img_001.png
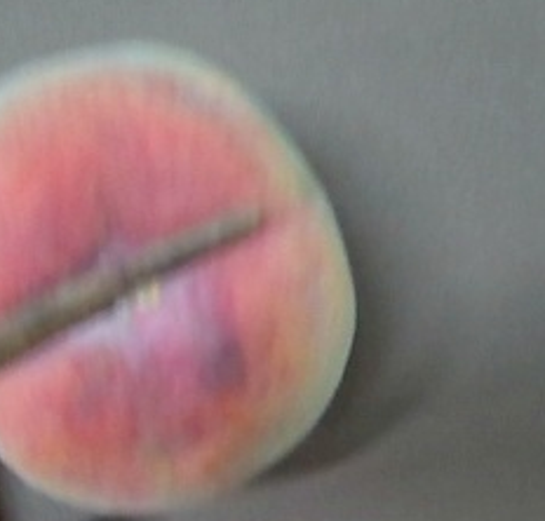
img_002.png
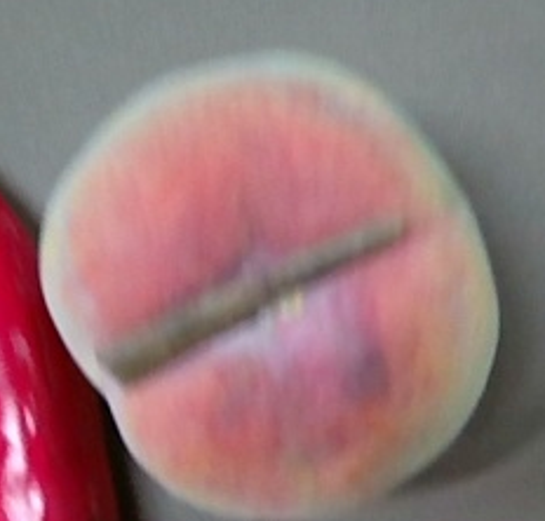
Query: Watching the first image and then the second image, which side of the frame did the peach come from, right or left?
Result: left
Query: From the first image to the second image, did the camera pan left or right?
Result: left
